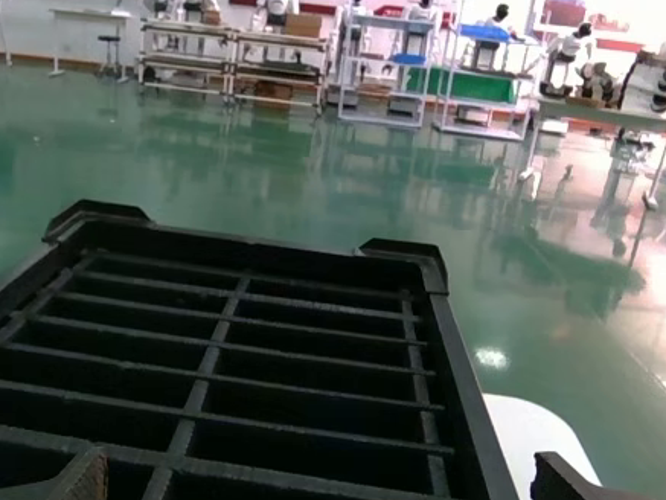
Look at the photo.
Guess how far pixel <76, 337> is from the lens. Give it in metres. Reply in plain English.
From where the picture was taken, pixel <76, 337> is about 0.40 m away.
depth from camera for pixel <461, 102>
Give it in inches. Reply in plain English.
The estimated depth of pixel <461, 102> from the camera is 226 in.
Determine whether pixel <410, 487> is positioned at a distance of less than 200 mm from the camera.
no
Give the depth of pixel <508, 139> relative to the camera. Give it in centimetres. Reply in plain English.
Seen from the camera, pixel <508, 139> lies at a depth of 595 cm.
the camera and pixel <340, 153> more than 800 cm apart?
no
